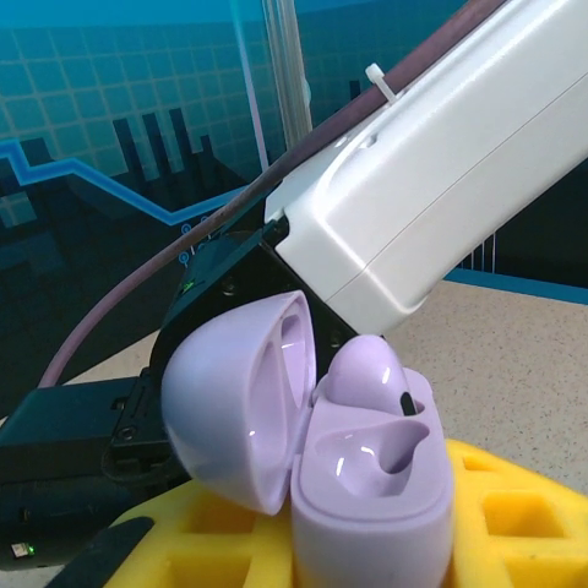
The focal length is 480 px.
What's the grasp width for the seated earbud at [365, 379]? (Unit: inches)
0.5 in
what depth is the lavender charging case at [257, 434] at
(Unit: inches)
2.3 in
